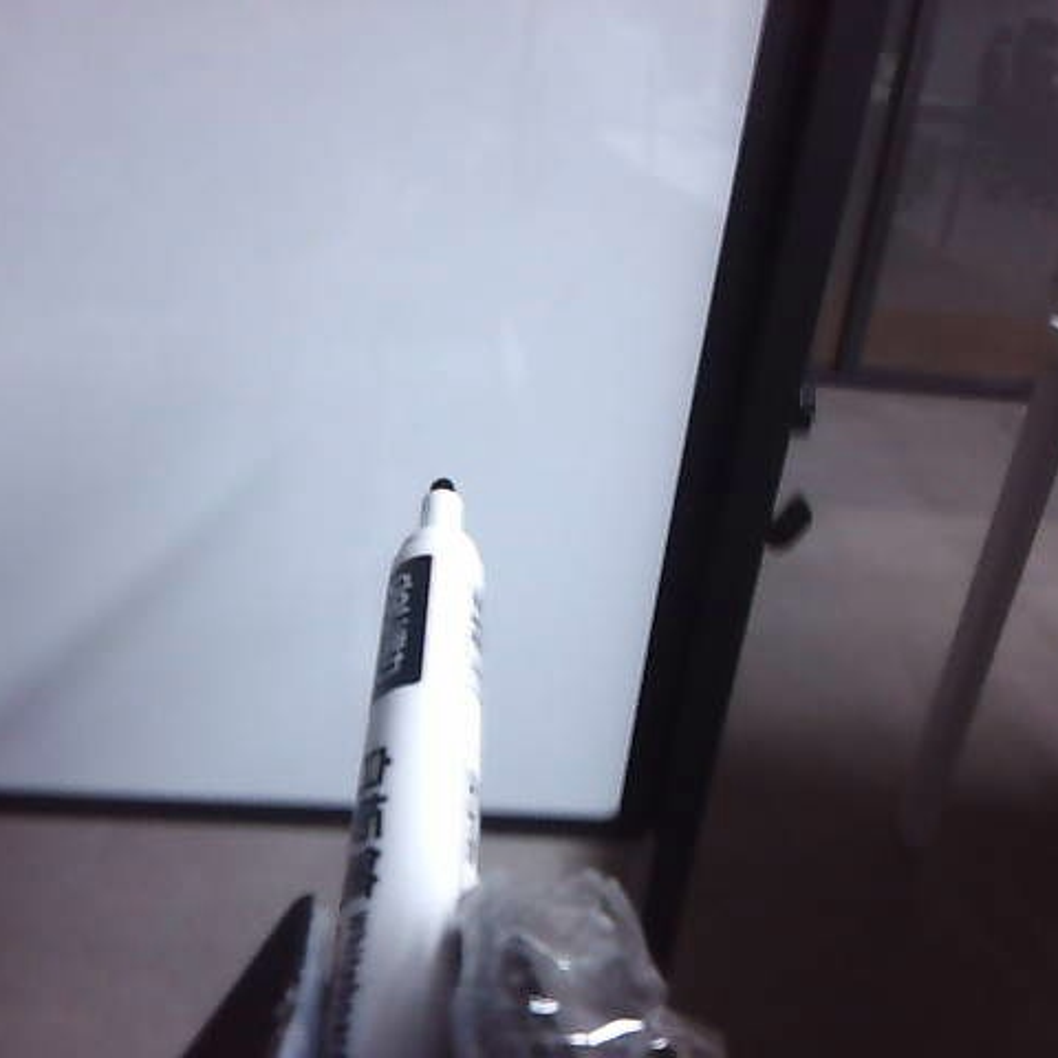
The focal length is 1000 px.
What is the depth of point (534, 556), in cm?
43.7
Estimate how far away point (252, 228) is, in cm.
37.3
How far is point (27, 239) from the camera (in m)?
0.373
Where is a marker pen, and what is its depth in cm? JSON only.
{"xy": [411, 869], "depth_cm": 9.8}
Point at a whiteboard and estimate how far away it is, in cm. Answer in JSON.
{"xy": [162, 285], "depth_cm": 38.1}
